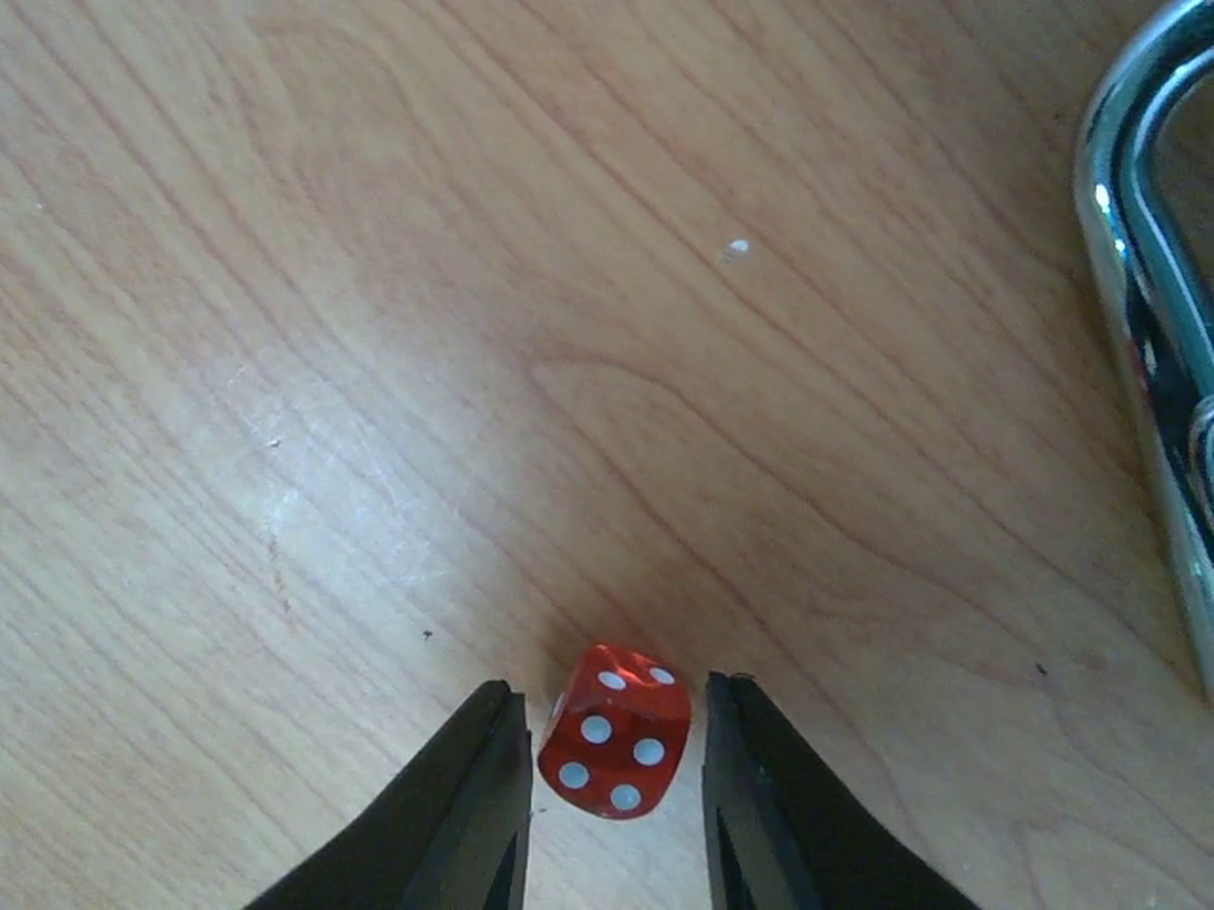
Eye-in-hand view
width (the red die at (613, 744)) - 1.6 cm
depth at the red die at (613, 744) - 8.9 cm
